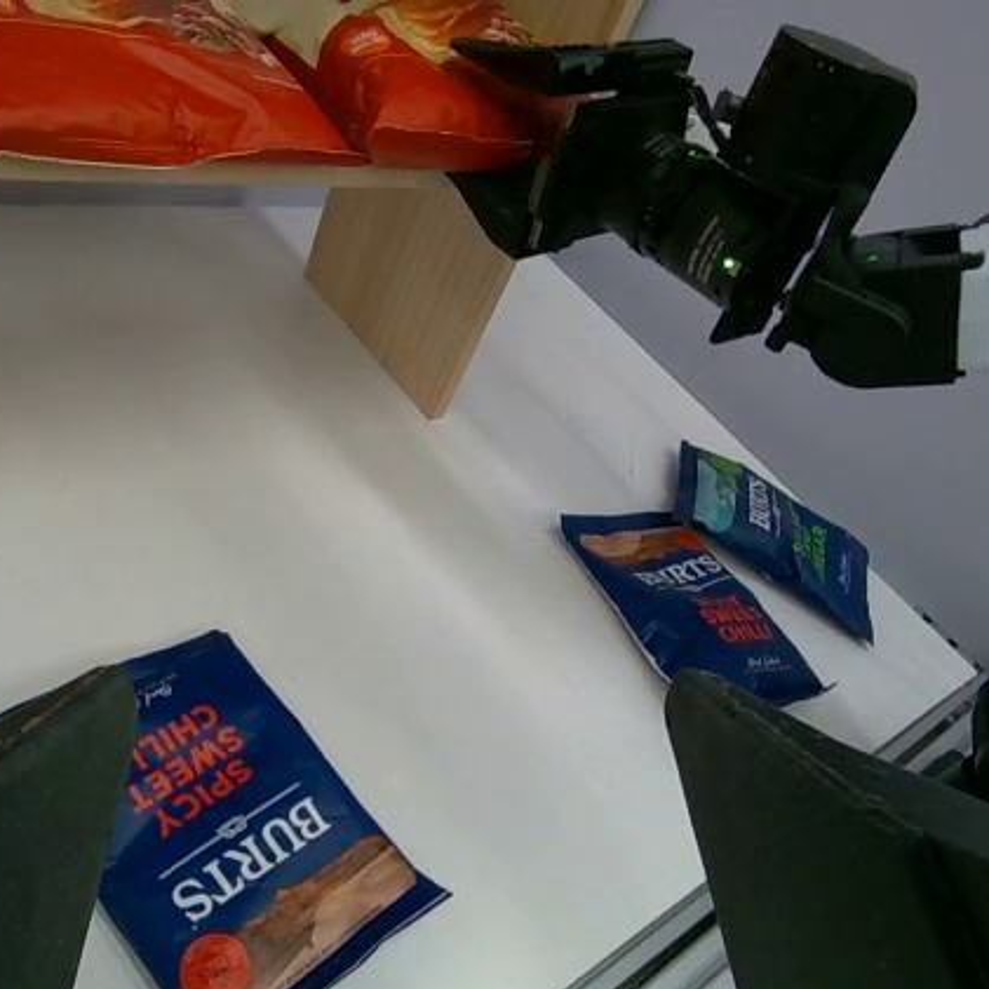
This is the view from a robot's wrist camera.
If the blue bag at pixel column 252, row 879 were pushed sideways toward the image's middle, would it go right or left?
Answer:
Right.
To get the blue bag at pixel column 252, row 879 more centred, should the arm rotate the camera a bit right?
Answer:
No.
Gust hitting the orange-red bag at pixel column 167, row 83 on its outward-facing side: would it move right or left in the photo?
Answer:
Right.
